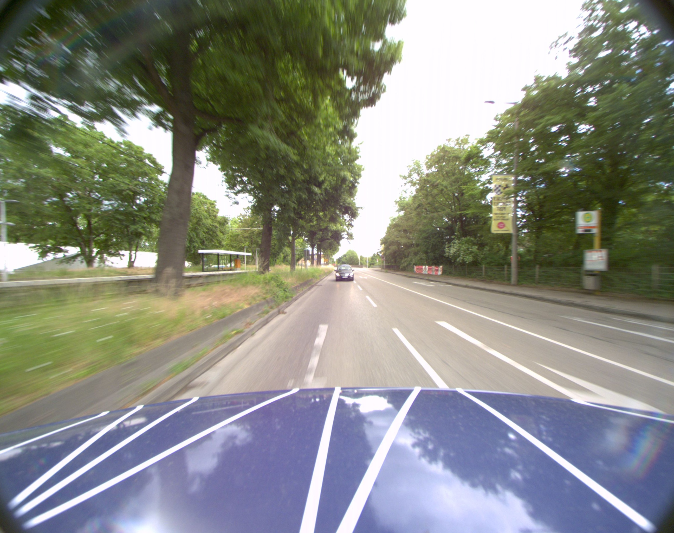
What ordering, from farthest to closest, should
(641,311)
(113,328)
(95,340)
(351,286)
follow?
1. (351,286)
2. (641,311)
3. (113,328)
4. (95,340)

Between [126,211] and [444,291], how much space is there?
83.0 ft

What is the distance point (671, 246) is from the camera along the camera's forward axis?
8316 millimetres

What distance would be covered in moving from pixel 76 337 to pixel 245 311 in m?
3.52

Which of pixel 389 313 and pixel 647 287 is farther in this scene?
pixel 647 287

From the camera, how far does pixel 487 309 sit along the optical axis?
868 cm

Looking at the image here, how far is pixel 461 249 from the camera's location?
19350 millimetres

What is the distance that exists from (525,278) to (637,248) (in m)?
4.95

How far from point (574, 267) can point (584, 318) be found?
24.2ft

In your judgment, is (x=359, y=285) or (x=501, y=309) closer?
(x=501, y=309)

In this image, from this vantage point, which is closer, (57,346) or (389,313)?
(57,346)

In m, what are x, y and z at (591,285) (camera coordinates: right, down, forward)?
(10.48, 0.66, 9.79)

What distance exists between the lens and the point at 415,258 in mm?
38660

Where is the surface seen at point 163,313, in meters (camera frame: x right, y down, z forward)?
(-3.44, 0.87, 4.66)

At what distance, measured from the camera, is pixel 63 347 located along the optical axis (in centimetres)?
291

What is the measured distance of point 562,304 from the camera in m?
9.05

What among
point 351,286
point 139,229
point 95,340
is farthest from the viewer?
point 139,229

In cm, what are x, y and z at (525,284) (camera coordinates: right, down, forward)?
(1121, 91, 1416)

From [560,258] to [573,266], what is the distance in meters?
2.28

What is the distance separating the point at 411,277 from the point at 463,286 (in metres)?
12.3

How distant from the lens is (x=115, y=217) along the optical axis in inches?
752

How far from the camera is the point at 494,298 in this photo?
11557mm

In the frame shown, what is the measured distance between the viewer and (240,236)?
46.0m
